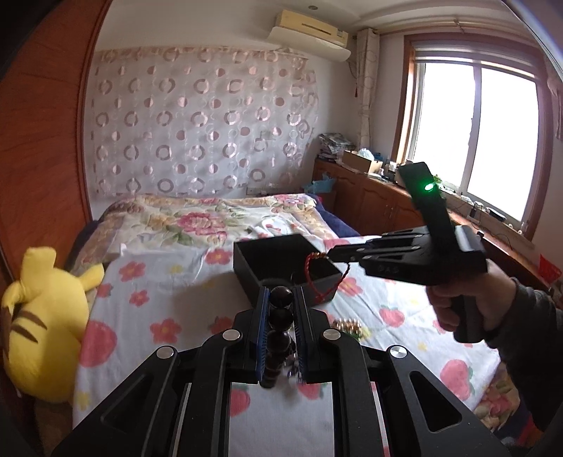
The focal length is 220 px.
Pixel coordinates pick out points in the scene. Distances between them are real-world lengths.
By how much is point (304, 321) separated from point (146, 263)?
0.364m

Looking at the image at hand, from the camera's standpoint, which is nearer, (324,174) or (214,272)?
(214,272)

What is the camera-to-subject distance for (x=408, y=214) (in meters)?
1.351

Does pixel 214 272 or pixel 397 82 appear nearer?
pixel 214 272

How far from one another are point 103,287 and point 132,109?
191.4cm

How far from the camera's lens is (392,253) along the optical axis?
0.188 metres

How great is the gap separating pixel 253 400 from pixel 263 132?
2.144m

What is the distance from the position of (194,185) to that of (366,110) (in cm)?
191.6

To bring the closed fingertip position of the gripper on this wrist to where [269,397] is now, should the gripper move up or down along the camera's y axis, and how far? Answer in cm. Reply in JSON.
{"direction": "down", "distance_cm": 13.4}

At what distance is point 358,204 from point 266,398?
183.2cm

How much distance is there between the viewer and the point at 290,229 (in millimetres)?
1146

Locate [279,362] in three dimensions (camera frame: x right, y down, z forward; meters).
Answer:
(-0.001, 0.074, 0.115)

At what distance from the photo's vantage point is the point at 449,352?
234mm

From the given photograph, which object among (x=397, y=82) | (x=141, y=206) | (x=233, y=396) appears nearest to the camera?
(x=233, y=396)

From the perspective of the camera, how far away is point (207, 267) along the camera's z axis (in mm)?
367

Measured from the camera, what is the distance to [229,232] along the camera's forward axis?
1041 mm

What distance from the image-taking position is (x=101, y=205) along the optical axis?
1570mm

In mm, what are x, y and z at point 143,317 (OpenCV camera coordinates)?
(-193, 110, 244)

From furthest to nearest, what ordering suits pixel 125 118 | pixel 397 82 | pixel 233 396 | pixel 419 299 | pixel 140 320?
pixel 397 82 → pixel 125 118 → pixel 419 299 → pixel 140 320 → pixel 233 396

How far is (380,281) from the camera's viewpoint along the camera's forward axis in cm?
39.3

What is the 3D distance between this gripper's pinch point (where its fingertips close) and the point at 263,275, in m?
0.240

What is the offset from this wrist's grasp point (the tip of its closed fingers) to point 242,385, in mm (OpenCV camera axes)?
(-41, 125, 64)

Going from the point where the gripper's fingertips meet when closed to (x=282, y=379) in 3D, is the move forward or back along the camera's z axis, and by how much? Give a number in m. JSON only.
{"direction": "forward", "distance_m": 0.077}

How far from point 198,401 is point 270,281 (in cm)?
30.6

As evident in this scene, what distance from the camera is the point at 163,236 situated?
910 millimetres

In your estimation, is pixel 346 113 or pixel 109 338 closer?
pixel 109 338

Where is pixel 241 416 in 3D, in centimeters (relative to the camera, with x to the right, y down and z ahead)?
(-4.0, 17.9, 16.1)
